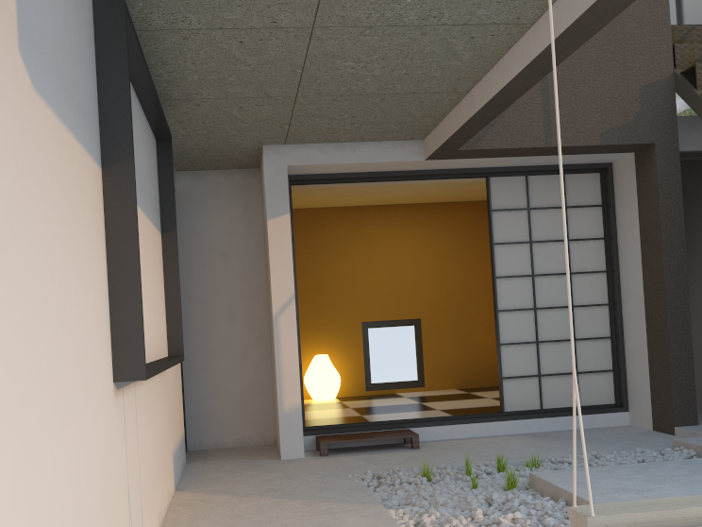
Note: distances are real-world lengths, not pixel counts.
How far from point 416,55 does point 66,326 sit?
8.46 ft

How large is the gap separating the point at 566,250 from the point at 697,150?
4.68 m

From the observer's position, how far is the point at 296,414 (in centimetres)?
573

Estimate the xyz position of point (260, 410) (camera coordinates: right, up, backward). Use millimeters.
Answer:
(-711, -1157, -6501)

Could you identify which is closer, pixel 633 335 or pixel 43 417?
pixel 43 417

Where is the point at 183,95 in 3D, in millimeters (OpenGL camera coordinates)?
(-903, 899, -4531)

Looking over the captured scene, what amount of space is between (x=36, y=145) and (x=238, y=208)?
4.76 m

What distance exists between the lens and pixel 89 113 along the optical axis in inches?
103

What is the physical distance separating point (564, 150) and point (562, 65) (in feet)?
1.90

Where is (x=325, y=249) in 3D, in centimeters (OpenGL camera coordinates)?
(-28, 14, -904)

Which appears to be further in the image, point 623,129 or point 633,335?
point 633,335

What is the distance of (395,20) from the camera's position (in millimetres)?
3626

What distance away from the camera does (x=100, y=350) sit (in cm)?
252

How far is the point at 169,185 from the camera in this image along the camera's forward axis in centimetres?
471

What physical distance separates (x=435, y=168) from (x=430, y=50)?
91.5 inches

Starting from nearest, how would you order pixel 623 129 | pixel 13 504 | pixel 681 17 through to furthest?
pixel 13 504 → pixel 623 129 → pixel 681 17

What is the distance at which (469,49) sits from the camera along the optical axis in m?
4.08

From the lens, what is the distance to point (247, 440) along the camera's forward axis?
6467 millimetres

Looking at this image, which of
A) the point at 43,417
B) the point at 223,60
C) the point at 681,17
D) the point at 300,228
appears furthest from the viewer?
the point at 300,228

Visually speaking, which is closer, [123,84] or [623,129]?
[123,84]

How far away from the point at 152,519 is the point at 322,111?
2606 mm

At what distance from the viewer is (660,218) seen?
5.87 meters

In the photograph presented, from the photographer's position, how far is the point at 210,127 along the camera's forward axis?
524cm
